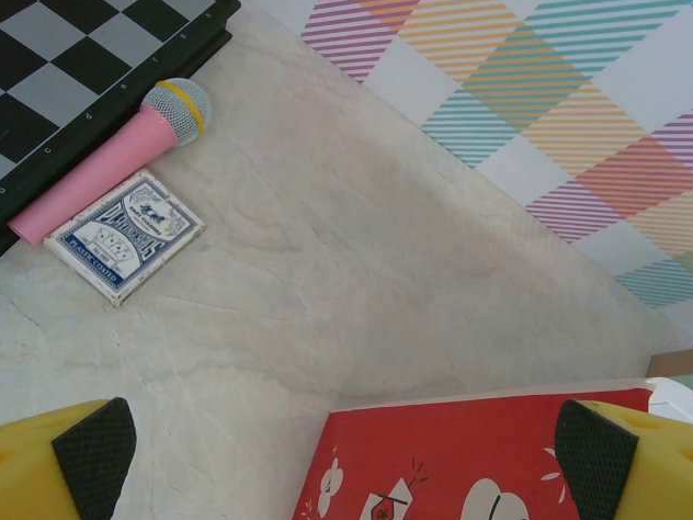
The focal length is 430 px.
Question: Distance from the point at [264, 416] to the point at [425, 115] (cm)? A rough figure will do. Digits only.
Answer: 38

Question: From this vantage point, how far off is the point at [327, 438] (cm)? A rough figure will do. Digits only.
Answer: 33

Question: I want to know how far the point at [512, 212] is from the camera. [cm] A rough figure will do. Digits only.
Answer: 56

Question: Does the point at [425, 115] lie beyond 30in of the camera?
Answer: No.

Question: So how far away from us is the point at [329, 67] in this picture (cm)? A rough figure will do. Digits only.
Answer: 50

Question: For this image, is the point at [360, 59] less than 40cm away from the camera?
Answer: No.

